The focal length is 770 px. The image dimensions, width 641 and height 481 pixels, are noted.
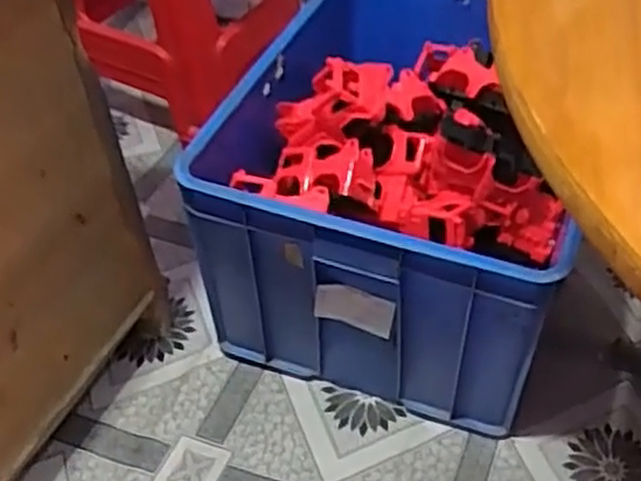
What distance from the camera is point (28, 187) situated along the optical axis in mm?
897

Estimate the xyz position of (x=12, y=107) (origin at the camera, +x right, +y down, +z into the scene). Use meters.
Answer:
(-0.322, -0.137, 0.871)

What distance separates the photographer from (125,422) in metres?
1.126

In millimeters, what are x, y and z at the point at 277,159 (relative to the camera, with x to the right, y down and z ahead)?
(-61, -116, 1144)

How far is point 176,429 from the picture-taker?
110.7 cm

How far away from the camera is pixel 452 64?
1.274 metres

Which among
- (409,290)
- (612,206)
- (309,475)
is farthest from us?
(309,475)

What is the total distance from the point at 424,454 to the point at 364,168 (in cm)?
41.1

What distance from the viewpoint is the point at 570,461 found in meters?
1.032

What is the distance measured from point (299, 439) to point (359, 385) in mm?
117

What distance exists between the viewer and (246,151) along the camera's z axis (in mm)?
1164

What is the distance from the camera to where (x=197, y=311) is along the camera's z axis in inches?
50.94

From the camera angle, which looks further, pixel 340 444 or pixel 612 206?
pixel 340 444

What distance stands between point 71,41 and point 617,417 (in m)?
0.867

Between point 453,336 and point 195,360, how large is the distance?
443mm

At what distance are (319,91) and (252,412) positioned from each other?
46.7 cm

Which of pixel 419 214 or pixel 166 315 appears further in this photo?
pixel 166 315

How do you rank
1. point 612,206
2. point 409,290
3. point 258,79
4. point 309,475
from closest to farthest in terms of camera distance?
point 612,206 < point 409,290 < point 309,475 < point 258,79

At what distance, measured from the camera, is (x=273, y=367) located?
3.812 ft

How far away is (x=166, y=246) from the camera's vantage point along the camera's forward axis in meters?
1.349

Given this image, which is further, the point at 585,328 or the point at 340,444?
the point at 585,328

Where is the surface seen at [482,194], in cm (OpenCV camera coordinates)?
(22.4, -6.4, 105.9)

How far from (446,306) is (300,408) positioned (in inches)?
12.31
